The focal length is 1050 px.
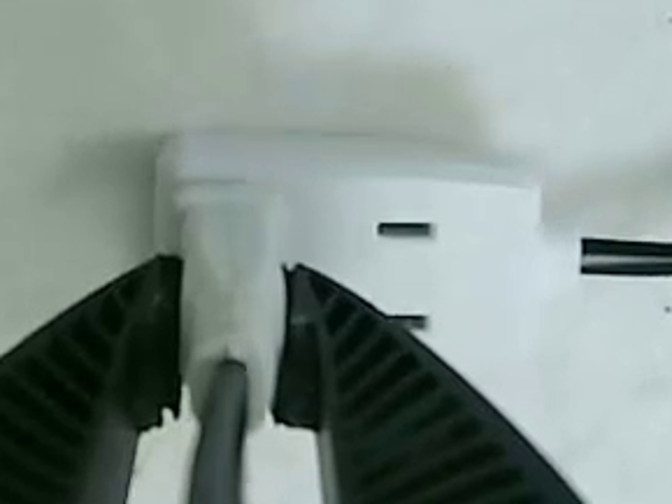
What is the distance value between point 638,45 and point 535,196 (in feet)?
0.109

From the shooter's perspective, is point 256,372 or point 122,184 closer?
point 256,372

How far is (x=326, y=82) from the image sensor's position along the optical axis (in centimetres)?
16.6

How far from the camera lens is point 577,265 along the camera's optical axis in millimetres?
181

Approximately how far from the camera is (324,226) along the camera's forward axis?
15.7cm

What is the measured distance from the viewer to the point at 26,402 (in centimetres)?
10.6

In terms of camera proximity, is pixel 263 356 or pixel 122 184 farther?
pixel 122 184

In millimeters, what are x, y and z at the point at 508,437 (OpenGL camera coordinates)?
(16, -18, -104)

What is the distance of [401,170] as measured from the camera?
15.8 centimetres

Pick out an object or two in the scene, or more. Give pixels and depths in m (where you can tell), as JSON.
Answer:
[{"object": "white two-prong plug", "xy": [229, 254]}, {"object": "small white outlet socket", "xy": [398, 231], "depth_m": 0.161}]

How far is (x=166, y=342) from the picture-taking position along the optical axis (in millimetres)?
127

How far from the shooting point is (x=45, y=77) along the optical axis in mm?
158

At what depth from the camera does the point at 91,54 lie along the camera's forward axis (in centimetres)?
15.8

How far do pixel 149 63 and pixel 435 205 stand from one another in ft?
0.162

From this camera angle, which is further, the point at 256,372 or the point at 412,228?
the point at 412,228

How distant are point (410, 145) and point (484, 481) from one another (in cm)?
8.0

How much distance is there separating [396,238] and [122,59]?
5.1 centimetres

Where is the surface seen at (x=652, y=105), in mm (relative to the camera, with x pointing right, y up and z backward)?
(53, 25, -177)
